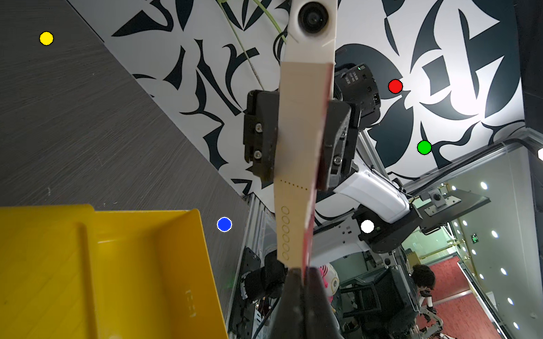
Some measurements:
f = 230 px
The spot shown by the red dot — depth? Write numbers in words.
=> Sixty-four centimetres
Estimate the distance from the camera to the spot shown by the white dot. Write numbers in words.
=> Forty-six centimetres
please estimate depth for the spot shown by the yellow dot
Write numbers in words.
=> Forty-eight centimetres
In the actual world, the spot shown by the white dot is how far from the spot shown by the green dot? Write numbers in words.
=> Forty-seven centimetres
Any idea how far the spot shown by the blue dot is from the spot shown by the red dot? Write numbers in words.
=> Sixty-three centimetres
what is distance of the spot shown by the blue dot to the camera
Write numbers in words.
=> Sixty-nine centimetres
